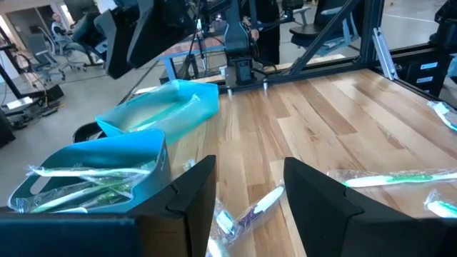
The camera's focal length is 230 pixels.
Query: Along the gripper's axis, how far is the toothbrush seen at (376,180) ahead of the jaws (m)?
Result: 0.184 m.
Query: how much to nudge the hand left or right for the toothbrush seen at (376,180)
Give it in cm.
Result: Looks like 19.6 cm right.
